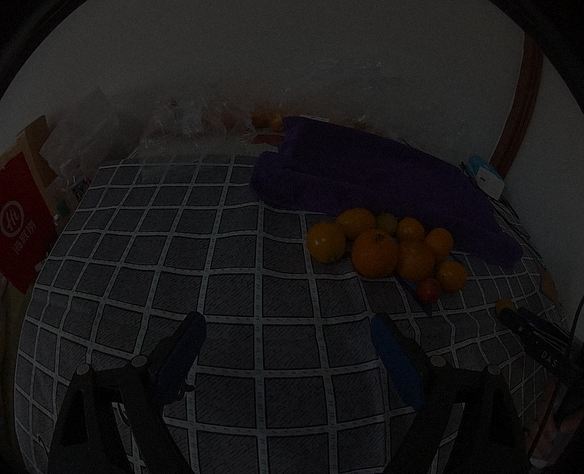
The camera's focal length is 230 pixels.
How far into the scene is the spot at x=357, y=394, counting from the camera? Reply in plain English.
Measured from the camera, the spot at x=357, y=394 is 4.7 inches away.
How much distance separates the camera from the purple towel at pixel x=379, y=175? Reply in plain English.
The depth of the purple towel at pixel x=379, y=175 is 11.6 inches.
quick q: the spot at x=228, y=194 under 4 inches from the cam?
No.
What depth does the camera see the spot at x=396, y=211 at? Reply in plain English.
The spot at x=396, y=211 appears at a camera distance of 8.3 inches.
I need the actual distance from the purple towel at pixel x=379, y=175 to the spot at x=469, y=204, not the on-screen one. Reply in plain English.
The spot at x=469, y=204 lies at a distance from the purple towel at pixel x=379, y=175 of about 7.2 inches.
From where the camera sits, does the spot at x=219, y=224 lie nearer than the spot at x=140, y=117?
Yes.
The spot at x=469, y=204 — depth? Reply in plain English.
Relative to the camera, the spot at x=469, y=204 sits at a depth of 11.4 inches.
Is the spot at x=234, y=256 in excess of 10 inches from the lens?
No.
